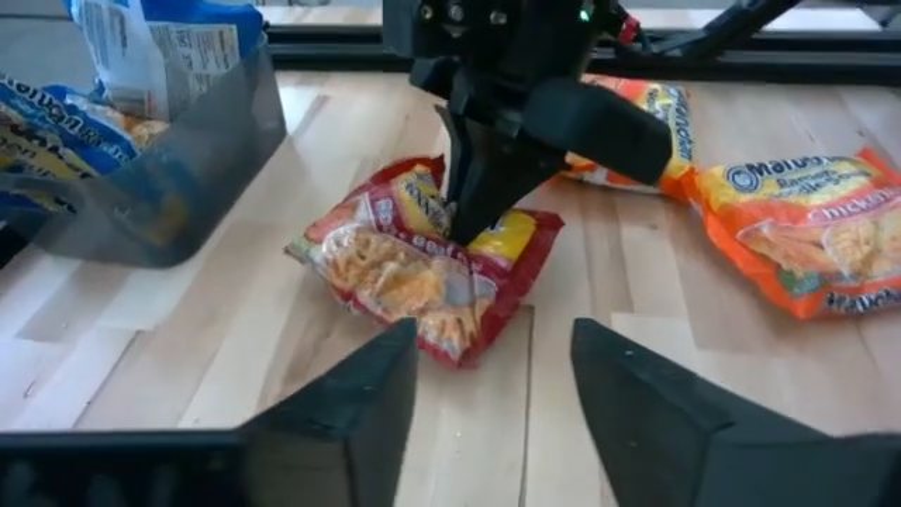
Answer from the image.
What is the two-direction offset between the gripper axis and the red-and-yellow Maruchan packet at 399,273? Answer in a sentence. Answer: It's 4.1 cm to the left and 3.7 cm down in the gripper's frame.
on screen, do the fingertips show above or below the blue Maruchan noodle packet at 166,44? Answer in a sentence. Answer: The fingertips appear below the blue Maruchan noodle packet at 166,44 in the camera image.
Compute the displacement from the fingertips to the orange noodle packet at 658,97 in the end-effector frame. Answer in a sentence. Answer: Go 14.9 cm to the right, 5.2 cm up and 28.3 cm forward.
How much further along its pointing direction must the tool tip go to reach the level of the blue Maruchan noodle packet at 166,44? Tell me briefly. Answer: I'd say 23.3 cm.
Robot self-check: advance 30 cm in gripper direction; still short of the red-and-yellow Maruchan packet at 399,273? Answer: Nope
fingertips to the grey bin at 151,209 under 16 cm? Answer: Nope
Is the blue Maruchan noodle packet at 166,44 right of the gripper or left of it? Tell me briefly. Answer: Left, as far as I can tell.
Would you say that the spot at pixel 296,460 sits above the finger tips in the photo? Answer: Nope.
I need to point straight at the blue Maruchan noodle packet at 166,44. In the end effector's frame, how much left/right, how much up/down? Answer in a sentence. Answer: Move the gripper 20.2 cm to the left and 8.6 cm up.
